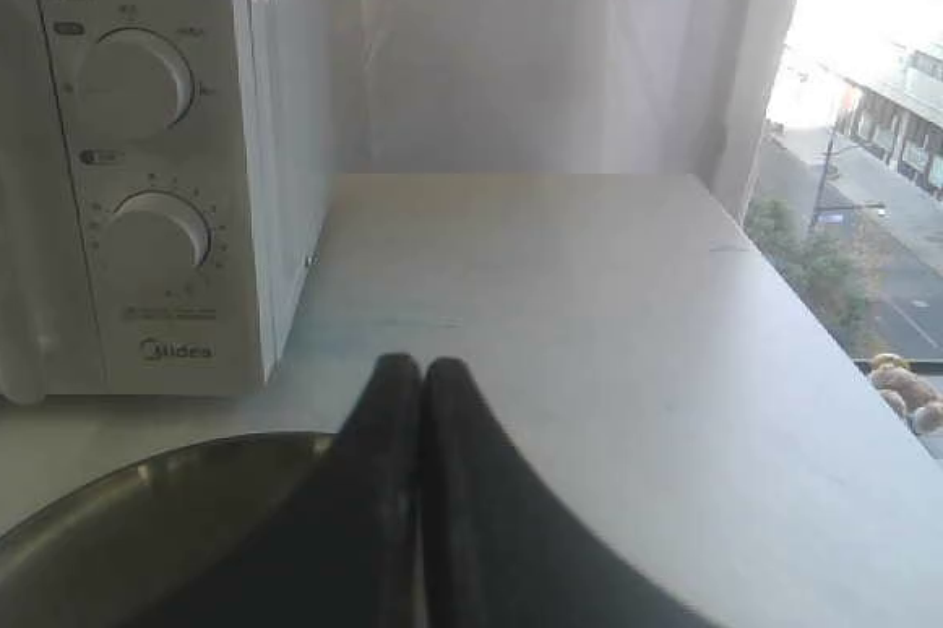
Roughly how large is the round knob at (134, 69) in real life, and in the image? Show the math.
Physical size ≈ 4.8 cm
Endpoints: (134, 30), (134, 138)
Size in pixels = 138 - 30 = 108 px
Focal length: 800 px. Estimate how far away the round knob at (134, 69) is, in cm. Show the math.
Distance from the camera = focal length * physical size / size in pixels = 800 * 4.8 / 108 = 35.6 cm
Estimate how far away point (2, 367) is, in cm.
40.2
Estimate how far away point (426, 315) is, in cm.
53.5
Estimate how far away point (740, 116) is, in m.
0.788
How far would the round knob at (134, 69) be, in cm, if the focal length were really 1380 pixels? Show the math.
Distance from the camera = focal length * physical size / size in pixels = 1380 * 4.8 / 108 = 61.3 cm
